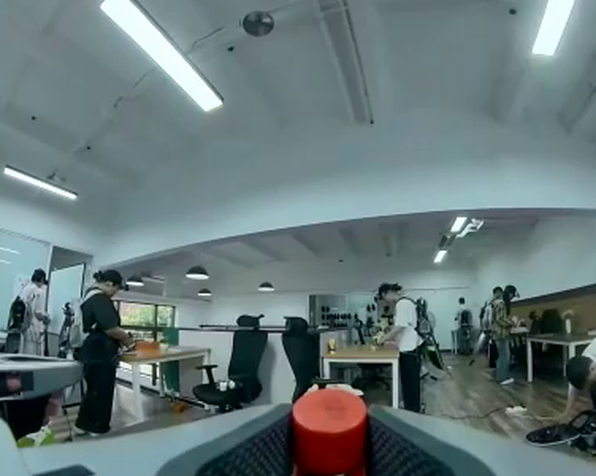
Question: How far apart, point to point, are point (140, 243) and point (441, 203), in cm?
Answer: 450.9 centimetres.

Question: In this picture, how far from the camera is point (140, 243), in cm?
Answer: 392.5 centimetres.

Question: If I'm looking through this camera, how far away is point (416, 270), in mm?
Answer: 5001 millimetres.

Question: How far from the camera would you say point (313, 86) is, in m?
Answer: 2.615 metres.

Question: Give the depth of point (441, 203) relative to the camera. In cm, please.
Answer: 217.3 centimetres.

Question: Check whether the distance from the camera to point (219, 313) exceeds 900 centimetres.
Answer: Nope.

